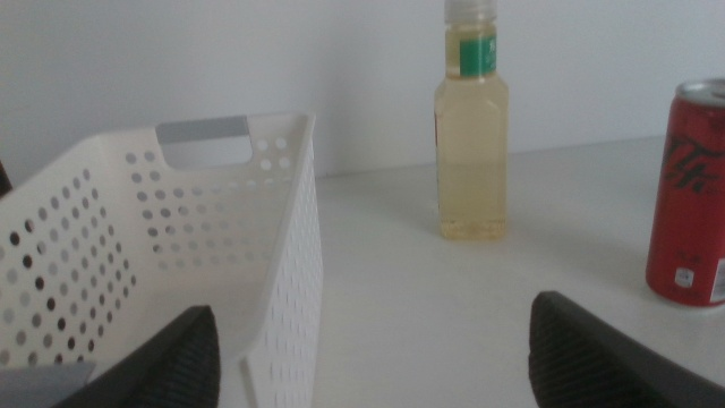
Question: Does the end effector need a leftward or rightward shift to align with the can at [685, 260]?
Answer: right

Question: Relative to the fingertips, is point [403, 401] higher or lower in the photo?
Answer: lower

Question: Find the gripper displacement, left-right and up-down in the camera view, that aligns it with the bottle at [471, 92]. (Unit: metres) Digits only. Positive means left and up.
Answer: -0.080, 0.005

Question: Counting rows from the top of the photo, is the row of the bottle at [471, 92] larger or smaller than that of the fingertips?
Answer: smaller

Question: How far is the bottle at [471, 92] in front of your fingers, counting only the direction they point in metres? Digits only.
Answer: 0.294

